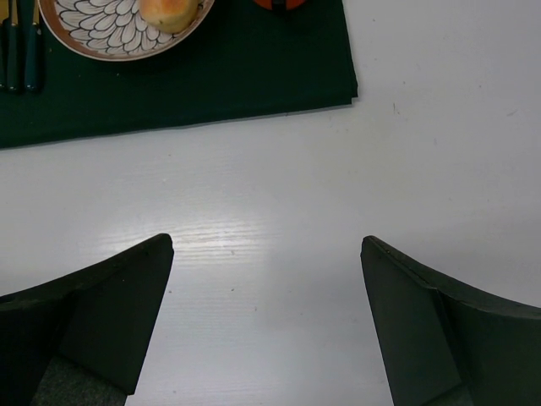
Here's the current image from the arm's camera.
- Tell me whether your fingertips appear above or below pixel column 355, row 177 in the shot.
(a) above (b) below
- (b)
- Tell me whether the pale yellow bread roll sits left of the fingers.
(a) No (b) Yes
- (b)
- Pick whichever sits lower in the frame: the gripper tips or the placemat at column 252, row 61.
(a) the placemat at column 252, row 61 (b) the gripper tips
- (b)
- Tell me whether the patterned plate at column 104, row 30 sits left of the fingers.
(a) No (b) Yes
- (b)
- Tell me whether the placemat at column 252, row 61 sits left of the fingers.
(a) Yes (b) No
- (a)
